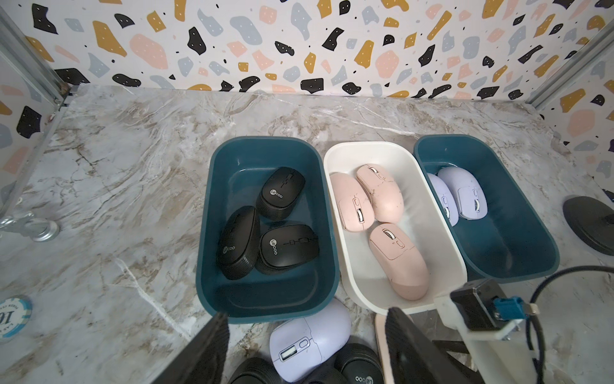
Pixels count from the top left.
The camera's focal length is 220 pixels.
Sweeping the pink mouse located at <393, 248> closer to the black mouse located at <278, 197>: fingers go on which side of the pink mouse located at <393, 248>, left or right, in the camera view? Format: JSON
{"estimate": "right"}

If the wrist rolled 180 degrees so the camera is upside down, would the pink mouse located at <393, 248> show up to the left or right of the black mouse located at <278, 197>? Format: JSON
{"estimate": "left"}

